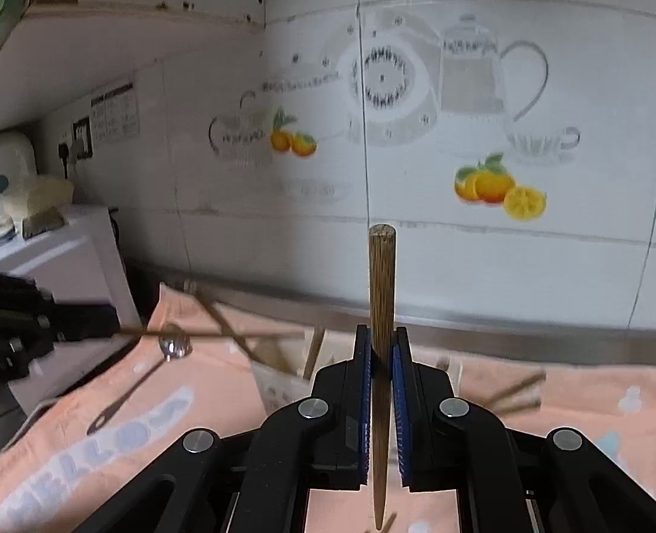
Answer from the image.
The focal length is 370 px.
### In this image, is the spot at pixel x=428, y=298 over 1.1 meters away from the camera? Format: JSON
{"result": false}

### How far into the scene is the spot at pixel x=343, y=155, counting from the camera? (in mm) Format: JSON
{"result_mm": 404}

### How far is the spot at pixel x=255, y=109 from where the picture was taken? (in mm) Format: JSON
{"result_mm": 428}

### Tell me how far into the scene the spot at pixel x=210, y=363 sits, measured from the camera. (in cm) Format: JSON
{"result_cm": 55.7}

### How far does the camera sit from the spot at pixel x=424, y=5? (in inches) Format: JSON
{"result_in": 11.6}

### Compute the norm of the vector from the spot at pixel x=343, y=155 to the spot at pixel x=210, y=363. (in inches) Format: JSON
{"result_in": 14.9}

